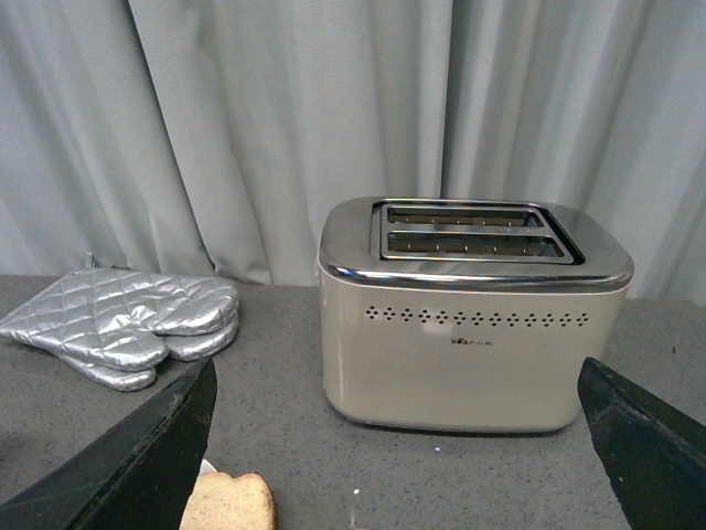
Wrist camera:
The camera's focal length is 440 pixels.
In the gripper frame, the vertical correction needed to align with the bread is 9.7 inches down.
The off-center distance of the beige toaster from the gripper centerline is 3.0 inches right.
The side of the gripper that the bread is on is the left.
